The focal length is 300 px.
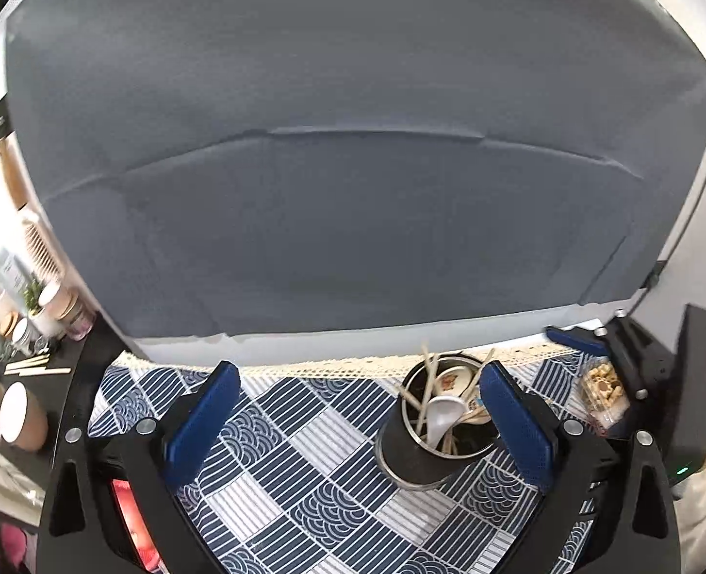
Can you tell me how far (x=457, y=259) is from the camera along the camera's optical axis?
384mm

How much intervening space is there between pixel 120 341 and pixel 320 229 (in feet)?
1.592

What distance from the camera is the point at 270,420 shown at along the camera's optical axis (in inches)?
14.84

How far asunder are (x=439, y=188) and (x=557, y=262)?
0.896 feet

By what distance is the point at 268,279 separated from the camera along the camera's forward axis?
38.3 cm

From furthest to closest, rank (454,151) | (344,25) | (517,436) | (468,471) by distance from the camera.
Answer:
(468,471)
(454,151)
(344,25)
(517,436)

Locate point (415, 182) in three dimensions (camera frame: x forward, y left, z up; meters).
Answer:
(0.296, -0.065, 0.109)

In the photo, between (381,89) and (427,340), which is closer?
(381,89)

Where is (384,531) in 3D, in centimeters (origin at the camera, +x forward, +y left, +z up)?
(27.3, -3.6, -29.9)

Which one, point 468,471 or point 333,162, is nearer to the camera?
point 333,162

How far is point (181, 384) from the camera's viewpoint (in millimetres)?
394

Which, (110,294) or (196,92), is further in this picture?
(110,294)

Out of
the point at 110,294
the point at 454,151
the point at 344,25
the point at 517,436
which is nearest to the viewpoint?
the point at 517,436

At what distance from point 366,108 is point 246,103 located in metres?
0.109

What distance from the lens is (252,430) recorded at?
1.197ft

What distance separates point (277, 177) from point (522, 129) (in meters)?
0.265

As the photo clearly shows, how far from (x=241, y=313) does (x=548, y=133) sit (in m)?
0.475

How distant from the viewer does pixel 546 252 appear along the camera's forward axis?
0.388m

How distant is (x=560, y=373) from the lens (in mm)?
410

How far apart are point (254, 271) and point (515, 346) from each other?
439 millimetres

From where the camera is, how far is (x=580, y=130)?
24.2 cm

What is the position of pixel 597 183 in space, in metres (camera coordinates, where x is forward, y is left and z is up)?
(0.295, -0.341, 0.142)

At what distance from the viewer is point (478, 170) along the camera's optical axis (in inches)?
11.31
